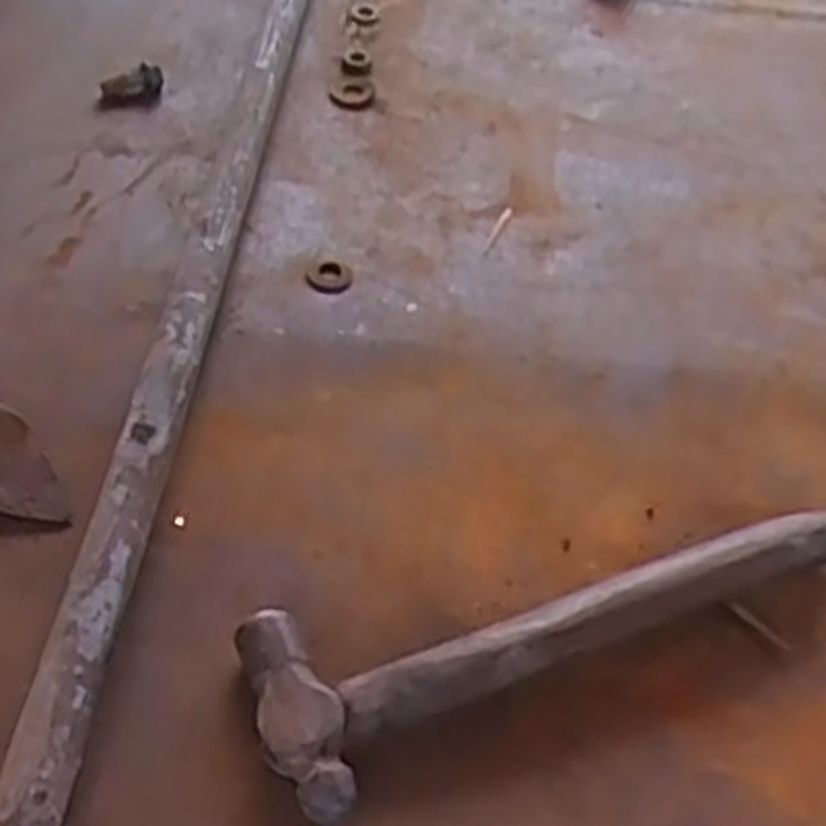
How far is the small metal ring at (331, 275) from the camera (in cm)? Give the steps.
Edges: (304, 277), (353, 277)
True span ≈ 2.7 cm
Apparent span = 353 − 304 = 49 px
Focal length ≈ 1170 px
Depth = focal length × true span ÷ apparent span = 1170 × 2.7 ÷ 49 = 64.5 cm
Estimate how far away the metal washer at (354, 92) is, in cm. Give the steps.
Edges: (328, 94), (375, 94)
True span ≈ 3.1 cm
Apparent span = 375 − 328 = 47 px
Depth = focal length × true span ÷ apparent span = 1170 × 3.1 ÷ 47 = 77.2 cm
